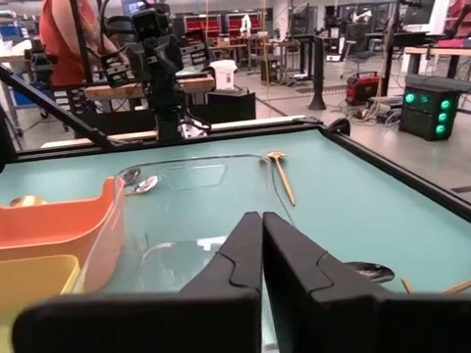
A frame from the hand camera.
Gripper direction (vertical, image) to get away from the black spoon near <385, 276>: up.
Side of the black spoon near <385, 276> the gripper is on (as seen in the image): left
